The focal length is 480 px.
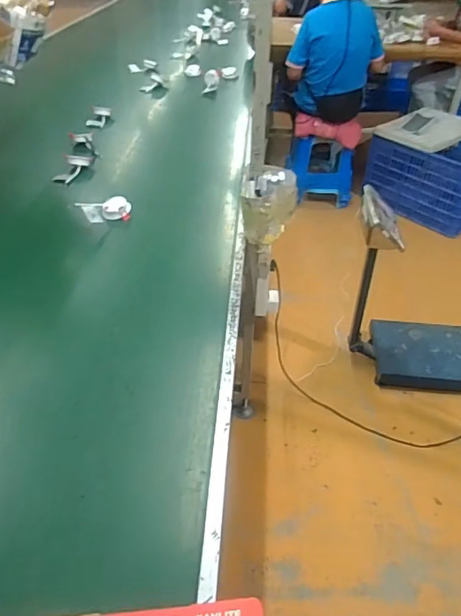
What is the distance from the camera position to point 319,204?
9.311 ft

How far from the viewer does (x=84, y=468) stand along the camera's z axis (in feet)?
2.33

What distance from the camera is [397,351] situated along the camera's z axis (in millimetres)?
1756

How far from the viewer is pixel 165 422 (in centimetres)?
76.0

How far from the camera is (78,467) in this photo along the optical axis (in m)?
0.71

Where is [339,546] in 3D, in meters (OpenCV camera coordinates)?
(0.299, 0.652, 1.314)

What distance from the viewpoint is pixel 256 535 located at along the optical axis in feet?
4.38

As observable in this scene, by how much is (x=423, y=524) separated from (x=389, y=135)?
2001 mm

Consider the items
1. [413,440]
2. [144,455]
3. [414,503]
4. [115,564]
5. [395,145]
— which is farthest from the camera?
[395,145]

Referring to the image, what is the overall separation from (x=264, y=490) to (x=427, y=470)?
51.2cm

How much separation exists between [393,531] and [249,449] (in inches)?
18.73

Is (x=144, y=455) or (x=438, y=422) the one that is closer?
(x=144, y=455)

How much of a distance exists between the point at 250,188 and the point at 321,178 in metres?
1.77

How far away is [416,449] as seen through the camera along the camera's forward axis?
1.54 m

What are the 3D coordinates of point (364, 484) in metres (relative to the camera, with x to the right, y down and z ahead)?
(0.403, 0.529, 1.441)

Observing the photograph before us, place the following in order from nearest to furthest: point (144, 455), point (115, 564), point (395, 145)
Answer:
point (115, 564) → point (144, 455) → point (395, 145)

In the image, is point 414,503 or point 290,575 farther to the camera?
point 414,503

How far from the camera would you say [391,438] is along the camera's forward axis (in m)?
1.57

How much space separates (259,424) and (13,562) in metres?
1.07

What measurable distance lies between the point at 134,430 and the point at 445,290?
6.348 feet

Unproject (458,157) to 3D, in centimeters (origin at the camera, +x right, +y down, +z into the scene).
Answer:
(119.4, -78.7, 251.2)

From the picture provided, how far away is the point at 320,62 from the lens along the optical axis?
7.575ft
